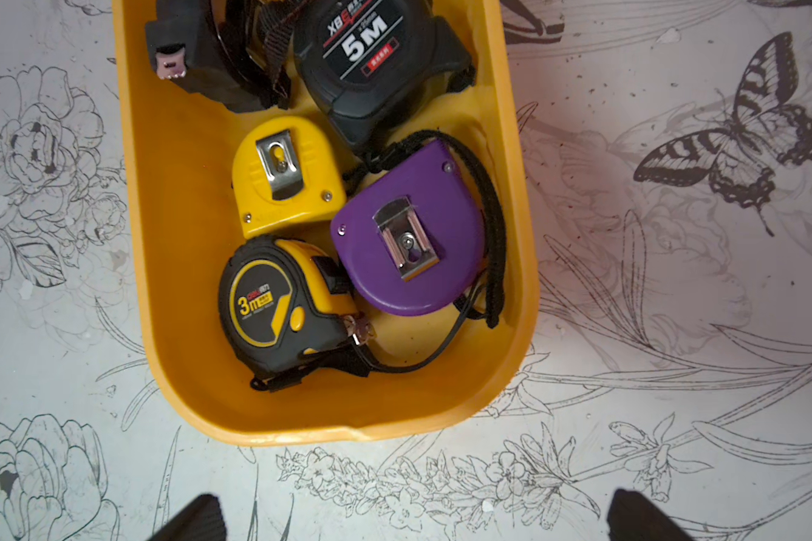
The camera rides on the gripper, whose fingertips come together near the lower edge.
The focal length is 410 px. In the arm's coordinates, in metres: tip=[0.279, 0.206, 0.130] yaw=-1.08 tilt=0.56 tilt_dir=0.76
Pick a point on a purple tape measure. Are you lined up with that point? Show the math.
Purple tape measure: at (408, 229)
Spot straight below the gripper: (457, 408)
Error right in the image ≈ -0.020 m
Error up in the image ≈ 0.081 m
Image right, in the arm's axes = (cos(yaw), sin(yaw)) = (cos(-1.08), sin(-1.08)) = (0.471, -0.882)
Image up, in the arm's axes = (-sin(yaw), cos(yaw)) = (0.882, 0.471)
Move = error right × image right + error up × image up = -0.020 × (0.471, -0.882) + 0.081 × (0.882, 0.471) = (0.062, 0.056) m
Goal = tip + move = (0.279, 0.206) + (0.062, 0.056) = (0.341, 0.262) m
Distance to move = √(0.062² + 0.056²) = 0.084 m
Lined up (within 0.02 m)? 0.084 ≥ 0.02, so no
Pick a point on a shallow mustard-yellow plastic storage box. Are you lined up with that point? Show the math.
Shallow mustard-yellow plastic storage box: at (181, 133)
Spot straight below the gripper: (457, 408)
Error right in the image ≈ -0.133 m
Error up in the image ≈ 0.128 m
Image right, in the arm's axes = (cos(yaw), sin(yaw)) = (cos(-1.08), sin(-1.08)) = (0.471, -0.882)
Image up, in the arm's axes = (-sin(yaw), cos(yaw)) = (0.882, 0.471)
Move = error right × image right + error up × image up = -0.133 × (0.471, -0.882) + 0.128 × (0.882, 0.471) = (0.050, 0.178) m
Goal = tip + move = (0.279, 0.206) + (0.050, 0.178) = (0.329, 0.384) m
Distance to move = √(0.050² + 0.178²) = 0.185 m
Lined up (within 0.02 m)? 0.185 ≥ 0.02, so no
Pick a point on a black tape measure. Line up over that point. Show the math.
Black tape measure: at (384, 55)
Spot straight below the gripper: (457, 408)
Error right in the image ≈ -0.029 m
Error up in the image ≈ 0.152 m
Image right, in the arm's axes = (cos(yaw), sin(yaw)) = (cos(-1.08), sin(-1.08)) = (0.471, -0.882)
Image up, in the arm's axes = (-sin(yaw), cos(yaw)) = (0.882, 0.471)
Move = error right × image right + error up × image up = -0.029 × (0.471, -0.882) + 0.152 × (0.882, 0.471) = (0.120, 0.097) m
Goal = tip + move = (0.279, 0.206) + (0.120, 0.097) = (0.399, 0.303) m
Distance to move = √(0.120² + 0.097²) = 0.154 m
Lined up before the move (within 0.02 m)? 0.154 ≥ 0.02, so no
